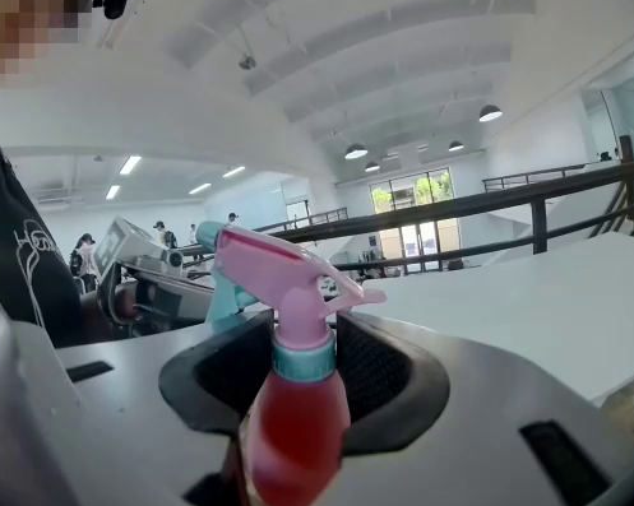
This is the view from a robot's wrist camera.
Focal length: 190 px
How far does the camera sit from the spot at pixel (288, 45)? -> It's about 89.3 in away.
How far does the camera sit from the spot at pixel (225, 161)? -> It's about 144.2 in away.
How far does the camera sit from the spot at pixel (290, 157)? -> It's about 215.1 in away.
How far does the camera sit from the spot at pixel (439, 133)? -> It's about 235.8 in away.
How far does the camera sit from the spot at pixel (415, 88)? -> It's about 154.0 in away.
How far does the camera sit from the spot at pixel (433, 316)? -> It's about 22.5 in away.
